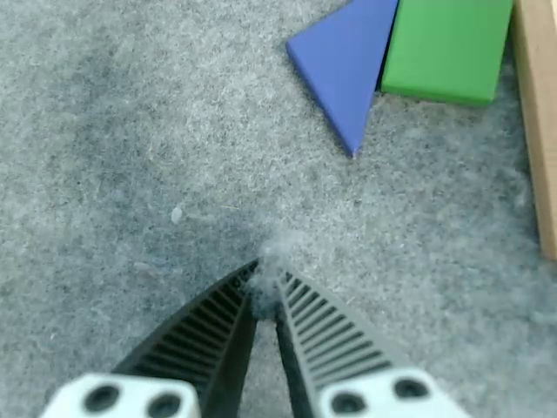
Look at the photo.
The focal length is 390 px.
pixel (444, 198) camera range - 13.0cm.
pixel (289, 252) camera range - 13.8cm.
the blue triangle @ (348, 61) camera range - 13.4cm.
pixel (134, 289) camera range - 14.8cm.
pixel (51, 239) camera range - 15.7cm.
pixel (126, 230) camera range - 15.1cm.
